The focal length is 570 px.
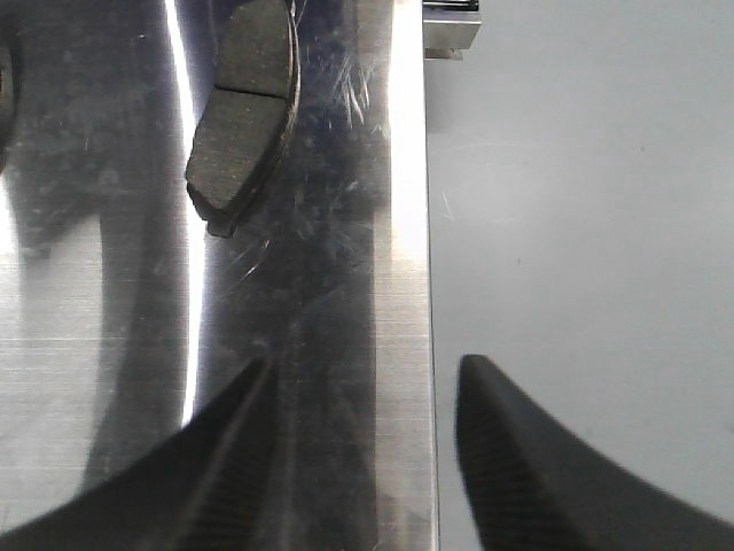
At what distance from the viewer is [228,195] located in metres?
0.23

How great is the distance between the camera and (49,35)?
27.4cm

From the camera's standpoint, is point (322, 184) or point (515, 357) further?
point (515, 357)

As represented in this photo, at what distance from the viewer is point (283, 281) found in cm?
23.9

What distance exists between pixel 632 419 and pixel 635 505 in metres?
0.97

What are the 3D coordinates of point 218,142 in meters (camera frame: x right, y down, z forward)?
(-0.062, -0.048, 0.237)

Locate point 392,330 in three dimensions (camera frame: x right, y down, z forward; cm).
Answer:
(1.1, 3.0, 23.3)

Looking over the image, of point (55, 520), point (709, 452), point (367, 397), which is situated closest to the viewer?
point (55, 520)

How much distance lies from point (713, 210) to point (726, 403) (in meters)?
0.42

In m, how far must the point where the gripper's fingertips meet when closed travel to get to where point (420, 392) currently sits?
0.11

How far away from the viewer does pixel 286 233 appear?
24.3cm

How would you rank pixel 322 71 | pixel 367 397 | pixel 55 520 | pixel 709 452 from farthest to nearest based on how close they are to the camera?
1. pixel 709 452
2. pixel 322 71
3. pixel 367 397
4. pixel 55 520

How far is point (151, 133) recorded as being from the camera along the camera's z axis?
0.845 feet

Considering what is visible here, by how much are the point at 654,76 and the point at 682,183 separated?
0.683ft

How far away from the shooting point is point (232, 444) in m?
0.09

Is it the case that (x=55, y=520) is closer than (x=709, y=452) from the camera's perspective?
Yes

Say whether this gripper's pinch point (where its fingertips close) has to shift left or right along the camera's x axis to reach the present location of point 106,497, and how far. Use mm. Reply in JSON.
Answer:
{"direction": "left", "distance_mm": 31}

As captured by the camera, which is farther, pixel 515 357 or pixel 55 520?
pixel 515 357

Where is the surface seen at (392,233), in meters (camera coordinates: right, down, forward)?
(0.011, -0.010, 0.241)

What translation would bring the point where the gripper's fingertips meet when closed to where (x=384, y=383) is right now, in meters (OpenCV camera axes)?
(0.008, 0.022, 0.109)

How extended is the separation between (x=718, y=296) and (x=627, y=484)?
105.8cm

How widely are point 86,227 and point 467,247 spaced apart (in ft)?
2.65

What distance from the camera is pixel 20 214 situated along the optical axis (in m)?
0.25

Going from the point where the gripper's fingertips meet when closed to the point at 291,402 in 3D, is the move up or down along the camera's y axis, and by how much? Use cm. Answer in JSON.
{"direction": "down", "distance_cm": 2.9}

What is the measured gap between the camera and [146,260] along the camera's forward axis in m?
0.24

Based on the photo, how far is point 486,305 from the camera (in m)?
0.98

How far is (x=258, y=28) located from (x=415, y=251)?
0.394ft
